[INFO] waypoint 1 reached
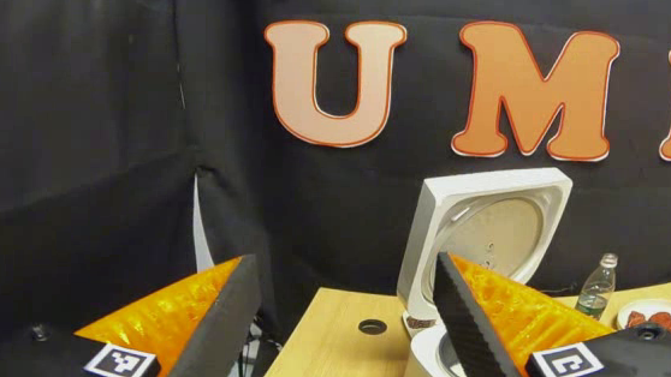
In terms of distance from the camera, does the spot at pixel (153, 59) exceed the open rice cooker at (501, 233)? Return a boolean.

True

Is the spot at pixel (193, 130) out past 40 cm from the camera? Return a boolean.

True

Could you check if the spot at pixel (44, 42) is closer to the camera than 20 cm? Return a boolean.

False

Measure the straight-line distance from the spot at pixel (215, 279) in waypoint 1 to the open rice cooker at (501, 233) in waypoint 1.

39.2 cm.

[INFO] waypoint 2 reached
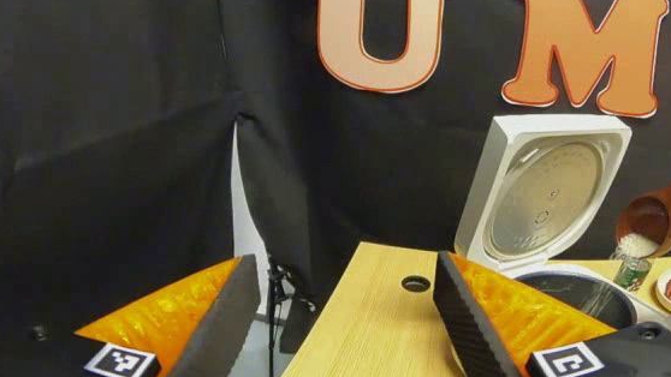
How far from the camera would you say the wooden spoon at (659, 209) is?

27.5 cm.

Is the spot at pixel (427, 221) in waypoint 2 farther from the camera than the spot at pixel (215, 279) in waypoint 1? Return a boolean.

True

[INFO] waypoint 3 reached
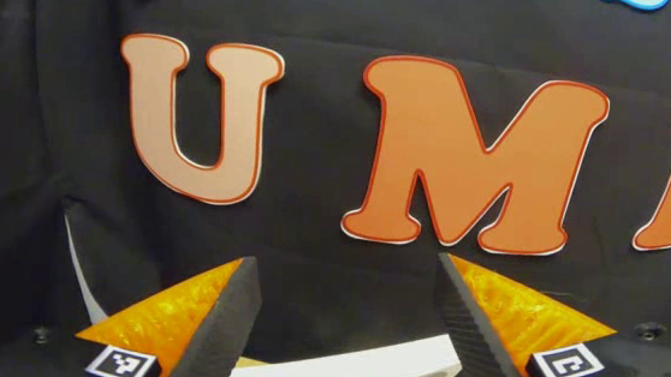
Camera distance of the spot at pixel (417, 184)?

50.9 cm.

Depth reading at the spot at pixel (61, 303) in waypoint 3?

71.1 cm.

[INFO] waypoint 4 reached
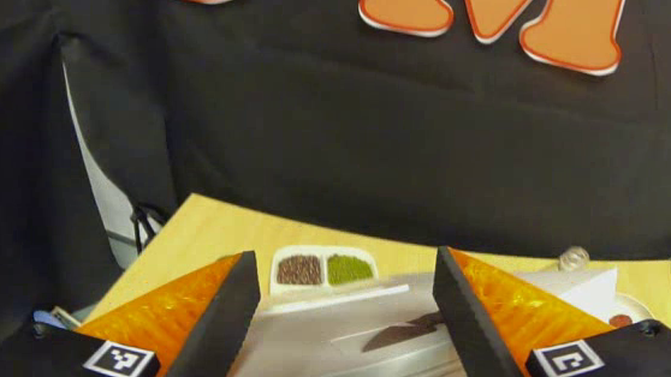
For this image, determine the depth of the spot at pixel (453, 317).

12.7 cm.

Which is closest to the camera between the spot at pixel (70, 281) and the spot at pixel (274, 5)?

The spot at pixel (274, 5).

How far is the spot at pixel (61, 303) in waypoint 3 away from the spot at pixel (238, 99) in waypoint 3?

72.7 cm.

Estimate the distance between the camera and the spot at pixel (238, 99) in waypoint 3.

52.5 cm.

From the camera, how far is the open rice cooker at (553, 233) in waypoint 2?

45.0 cm.

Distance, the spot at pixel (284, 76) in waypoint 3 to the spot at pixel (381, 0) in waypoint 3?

17.6 cm.

